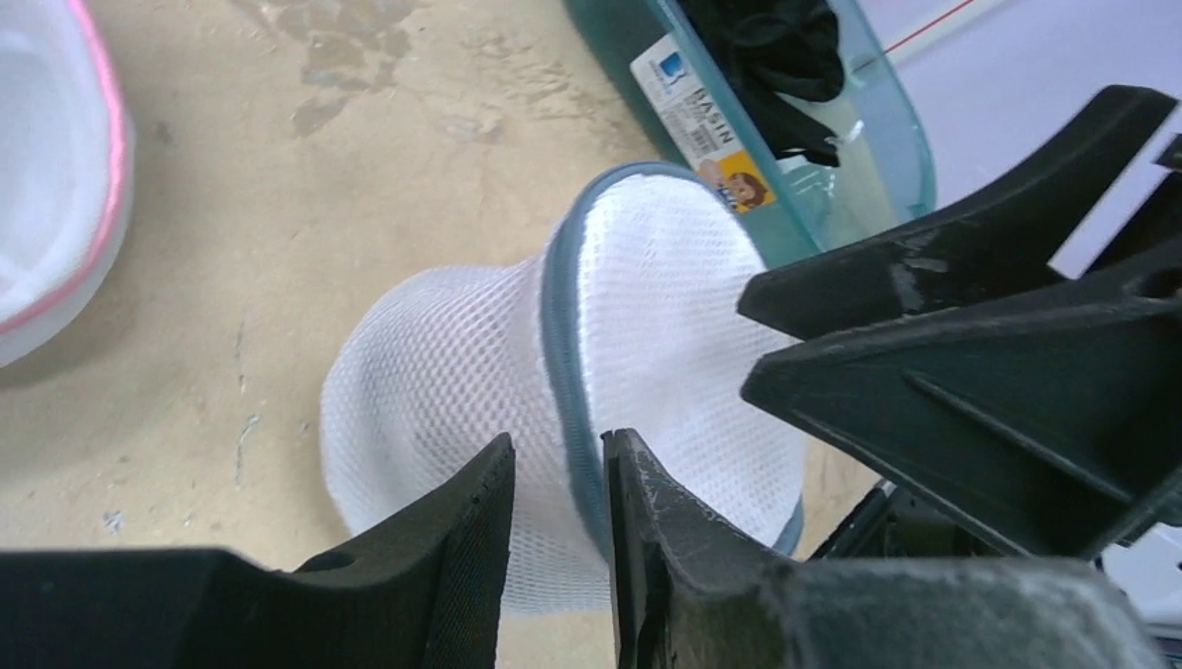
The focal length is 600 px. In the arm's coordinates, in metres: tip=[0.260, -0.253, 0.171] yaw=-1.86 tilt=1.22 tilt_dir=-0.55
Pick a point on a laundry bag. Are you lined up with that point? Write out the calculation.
Laundry bag: at (563, 347)
Spot straight below the gripper: (535, 448)
Error right in the image ≈ 0.003 m
Error up in the image ≈ 0.027 m
Image right, in the arm's axes = (cos(yaw), sin(yaw)) = (cos(-1.86), sin(-1.86)) = (-0.285, -0.958)
Image up, in the arm's axes = (-sin(yaw), cos(yaw)) = (0.958, -0.285)
Move = error right × image right + error up × image up = 0.003 × (-0.285, -0.958) + 0.027 × (0.958, -0.285) = (0.025, -0.011) m
New position = tip + move = (0.260, -0.253) + (0.025, -0.011) = (0.285, -0.264) m
Length of the move = √(0.025² + (-0.011)²) = 0.027 m
Lined up (within 0.02 m)? 0.027 ≥ 0.02, so no
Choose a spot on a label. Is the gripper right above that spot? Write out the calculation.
Label: at (692, 117)
Spot straight below the gripper: (535, 448)
Error right in the image ≈ 0.159 m
Error up in the image ≈ 0.235 m
Image right, in the arm's axes = (cos(yaw), sin(yaw)) = (cos(-1.86), sin(-1.86)) = (-0.285, -0.958)
Image up, in the arm's axes = (-sin(yaw), cos(yaw)) = (0.958, -0.285)
Move = error right × image right + error up × image up = 0.159 × (-0.285, -0.958) + 0.235 × (0.958, -0.285) = (0.180, -0.219) m
New position = tip + move = (0.260, -0.253) + (0.180, -0.219) = (0.440, -0.472) m
Length of the move = √(0.180² + (-0.219)²) = 0.283 m
Lined up (within 0.02 m)? 0.283 ≥ 0.02, so no
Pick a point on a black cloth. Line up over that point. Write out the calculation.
Black cloth: at (770, 38)
Spot straight below the gripper: (535, 448)
Error right in the image ≈ 0.233 m
Error up in the image ≈ 0.332 m
Image right, in the arm's axes = (cos(yaw), sin(yaw)) = (cos(-1.86), sin(-1.86)) = (-0.285, -0.958)
Image up, in the arm's axes = (-sin(yaw), cos(yaw)) = (0.958, -0.285)
Move = error right × image right + error up × image up = 0.233 × (-0.285, -0.958) + 0.332 × (0.958, -0.285) = (0.252, -0.318) m
New position = tip + move = (0.260, -0.253) + (0.252, -0.318) = (0.512, -0.571) m
Length of the move = √(0.252² + (-0.318)²) = 0.406 m
Lined up already (within 0.02 m)? 0.406 ≥ 0.02, so no
